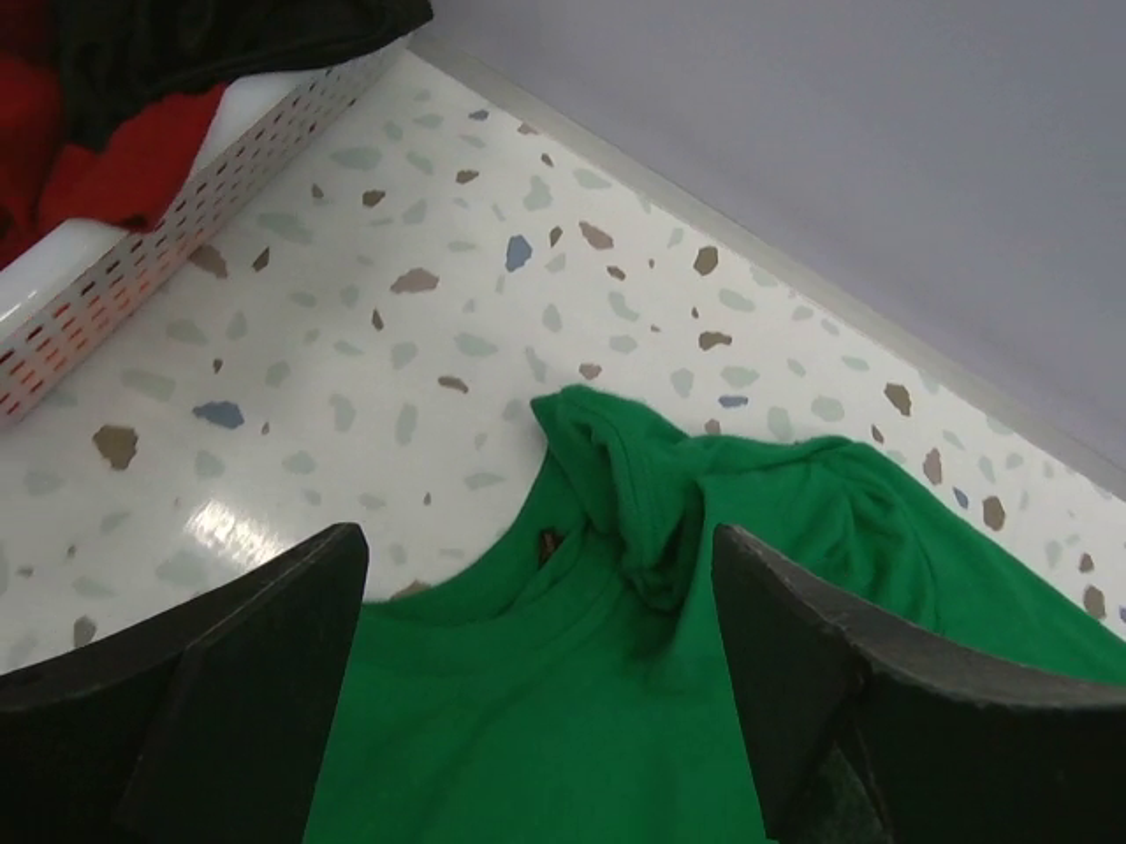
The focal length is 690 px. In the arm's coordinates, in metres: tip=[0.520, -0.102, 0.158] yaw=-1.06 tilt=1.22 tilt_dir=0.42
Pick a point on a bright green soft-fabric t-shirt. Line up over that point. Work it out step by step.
Bright green soft-fabric t-shirt: at (537, 698)
Spot straight below the gripper: (467, 612)
Gap right in the image ≈ 0.029 m
Gap up in the image ≈ -0.032 m
Image right, in the arm's axes = (cos(yaw), sin(yaw)) = (cos(-1.06), sin(-1.06)) = (0.489, -0.872)
Image up, in the arm's axes = (-sin(yaw), cos(yaw)) = (0.872, 0.489)
Move = gap right × image right + gap up × image up = 0.029 × (0.489, -0.872) + (-0.032) × (0.872, 0.489) = (-0.014, -0.041) m
New position = tip + move = (0.520, -0.102) + (-0.014, -0.041) = (0.506, -0.143) m
Distance to move = √((-0.014)² + (-0.041)²) = 0.043 m
Lined up already (within 0.02 m)? 0.043 ≥ 0.02, so no
